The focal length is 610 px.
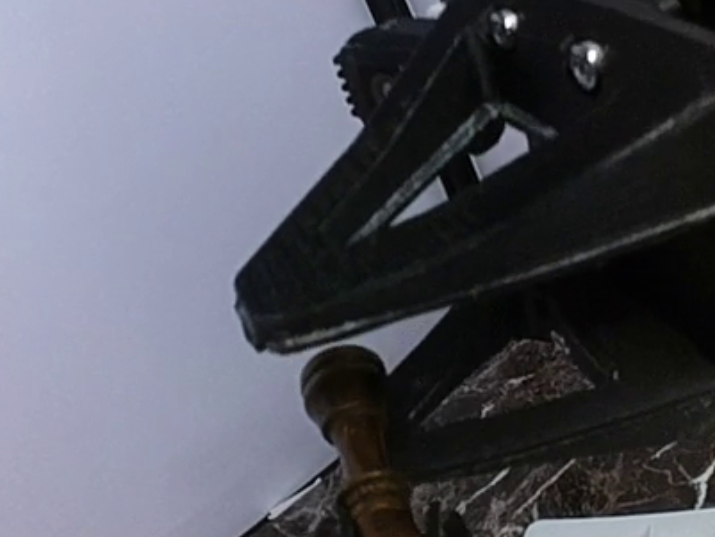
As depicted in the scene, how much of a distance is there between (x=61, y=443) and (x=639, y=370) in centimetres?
48.4

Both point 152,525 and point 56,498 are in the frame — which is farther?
point 152,525

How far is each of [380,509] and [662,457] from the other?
15.60 inches

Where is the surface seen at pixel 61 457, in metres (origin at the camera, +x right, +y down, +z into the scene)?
(-0.250, 0.164, 0.463)

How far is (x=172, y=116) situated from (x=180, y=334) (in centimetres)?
19.1

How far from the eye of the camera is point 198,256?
1.741 feet

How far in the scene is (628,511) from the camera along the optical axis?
0.375 metres

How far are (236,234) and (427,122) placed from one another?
0.467 m

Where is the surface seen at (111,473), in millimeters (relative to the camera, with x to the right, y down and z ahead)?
(-214, 181, 487)

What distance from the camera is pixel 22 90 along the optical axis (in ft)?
1.427

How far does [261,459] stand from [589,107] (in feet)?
1.768

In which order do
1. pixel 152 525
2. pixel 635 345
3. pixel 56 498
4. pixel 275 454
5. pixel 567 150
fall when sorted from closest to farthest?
pixel 567 150 < pixel 635 345 < pixel 56 498 < pixel 152 525 < pixel 275 454

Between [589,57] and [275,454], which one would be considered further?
[275,454]

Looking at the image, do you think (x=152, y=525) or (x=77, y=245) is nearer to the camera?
(x=77, y=245)

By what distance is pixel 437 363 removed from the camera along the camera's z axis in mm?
125

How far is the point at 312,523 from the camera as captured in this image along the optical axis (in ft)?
1.678

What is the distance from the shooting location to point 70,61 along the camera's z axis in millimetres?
455

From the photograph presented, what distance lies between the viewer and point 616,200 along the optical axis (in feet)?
0.253

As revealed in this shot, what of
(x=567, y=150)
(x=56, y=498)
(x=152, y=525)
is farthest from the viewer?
(x=152, y=525)

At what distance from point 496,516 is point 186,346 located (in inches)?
11.67

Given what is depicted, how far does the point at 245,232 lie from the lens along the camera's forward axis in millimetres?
555

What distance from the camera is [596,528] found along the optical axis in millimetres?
342

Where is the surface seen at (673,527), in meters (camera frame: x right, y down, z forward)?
(0.189, 0.161, 0.317)
